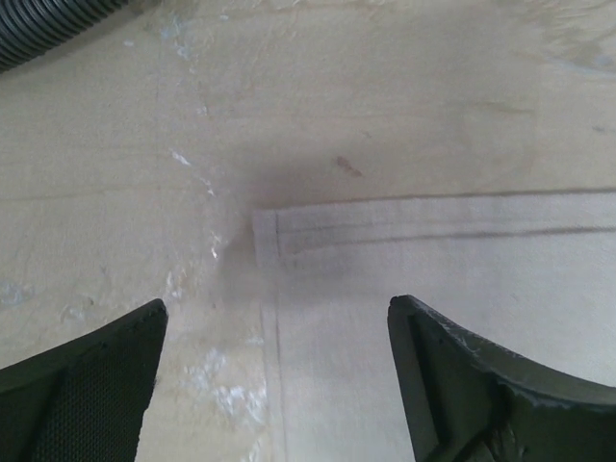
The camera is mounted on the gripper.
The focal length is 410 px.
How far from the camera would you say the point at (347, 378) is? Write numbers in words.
Nineteen centimetres
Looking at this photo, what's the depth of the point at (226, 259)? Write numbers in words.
Nineteen centimetres
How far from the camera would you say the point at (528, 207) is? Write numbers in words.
Eighteen centimetres
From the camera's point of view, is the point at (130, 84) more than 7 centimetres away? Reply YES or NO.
YES
